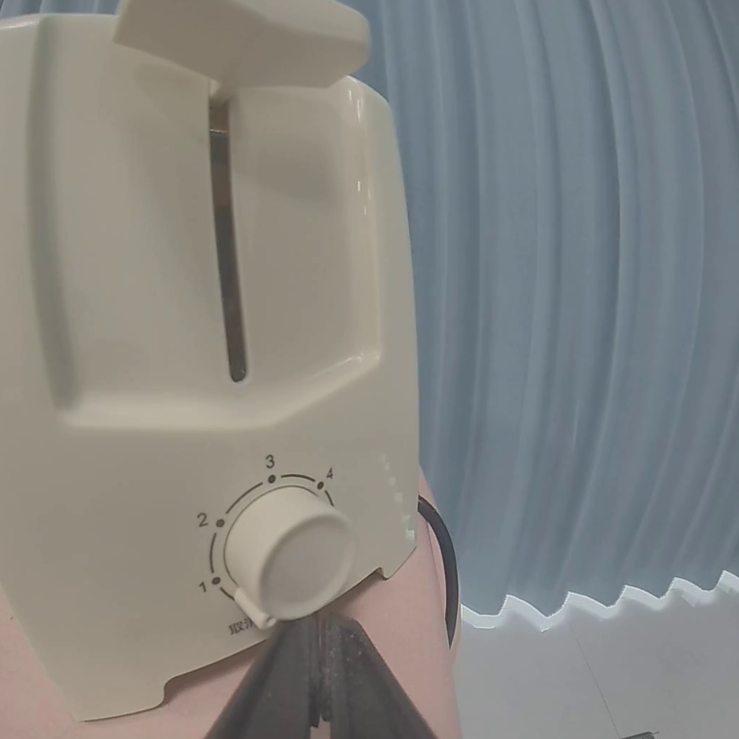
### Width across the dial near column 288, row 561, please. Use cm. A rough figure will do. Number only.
3

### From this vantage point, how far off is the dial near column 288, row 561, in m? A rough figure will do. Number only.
0.08

